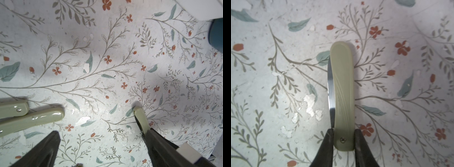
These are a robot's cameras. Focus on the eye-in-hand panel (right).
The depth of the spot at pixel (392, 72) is 10.8 cm.
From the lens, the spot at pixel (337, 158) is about 11.1 cm away.
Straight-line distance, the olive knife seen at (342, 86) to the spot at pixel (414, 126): 9.9 cm.
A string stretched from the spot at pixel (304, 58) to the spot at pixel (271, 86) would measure 4.7 cm.
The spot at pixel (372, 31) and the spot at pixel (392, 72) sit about 5.0 cm from each other.
